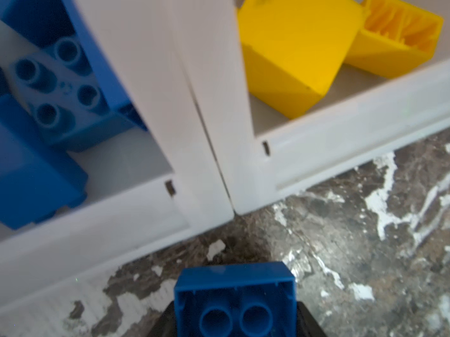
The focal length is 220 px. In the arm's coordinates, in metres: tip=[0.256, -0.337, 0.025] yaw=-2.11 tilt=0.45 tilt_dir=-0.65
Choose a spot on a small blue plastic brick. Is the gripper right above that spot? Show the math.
Small blue plastic brick: at (236, 303)
Going straight down, the gripper lands at: (234, 315)
Error right in the image ≈ 0.001 m
Error up in the image ≈ 0.005 m
Image right, in the arm's axes = (cos(yaw), sin(yaw)) = (cos(-2.11), sin(-2.11)) = (-0.513, -0.858)
Image up, in the arm's axes = (-sin(yaw), cos(yaw)) = (0.858, -0.513)
Move = error right * image right + error up * image up = 0.001 * (-0.513, -0.858) + 0.005 * (0.858, -0.513) = (0.004, -0.003) m
Goal = tip + move = (0.256, -0.337) + (0.004, -0.003) = (0.260, -0.340) m
Length of the move = sqrt(0.004^2 + (-0.003)^2) = 0.005 m
Lined up (within 0.02 m)? 0.005 < 0.02, so yes
